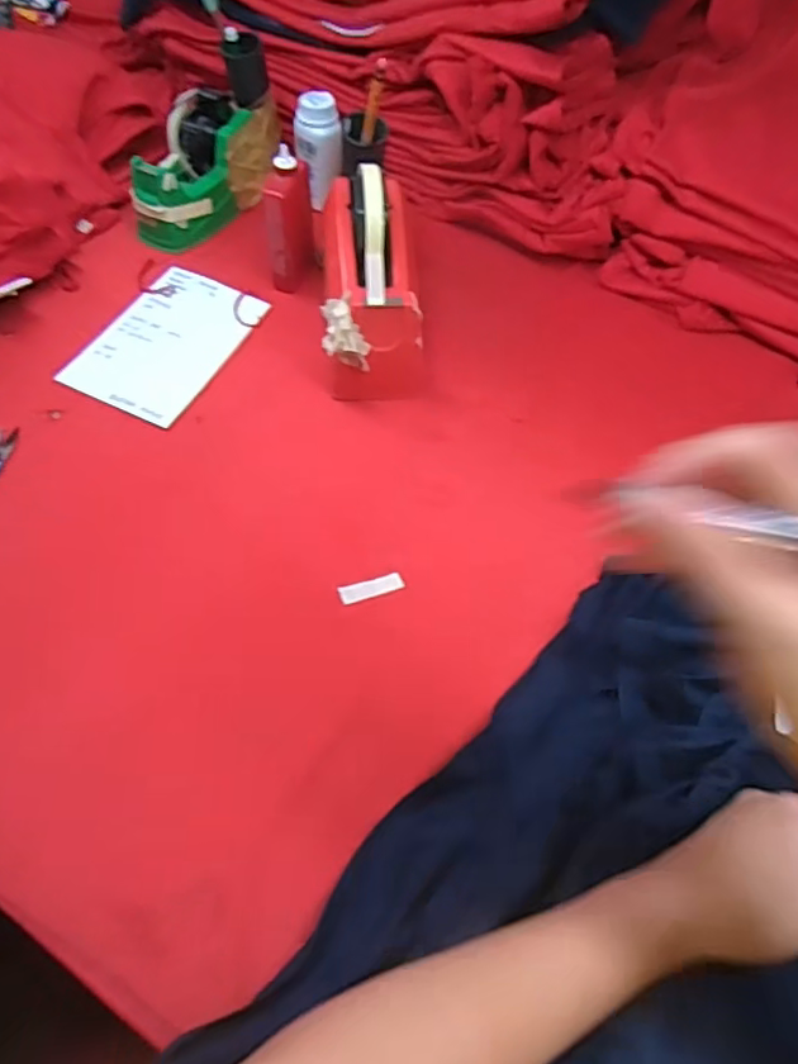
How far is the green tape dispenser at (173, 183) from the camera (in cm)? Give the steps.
Endpoints: (193, 89), (193, 248)
Actual span ~ 15.3 cm
Span in pixels = 248 - 89 = 159 px
Focal length ~ 720 px
Distance from the camera = focal length * actual span / span in pixels = 720 * 15.3 / 159 = 69.3 cm
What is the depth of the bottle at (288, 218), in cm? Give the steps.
Endpoints: (280, 146), (295, 291)
Actual span ~ 12.8 cm
Span in pixels = sqrt((295 - 280)**2 + (291 - 146)**2) = 146 px
Distance from the camera = focal length * actual span / span in pixels = 720 * 12.8 / 146 = 63.1 cm
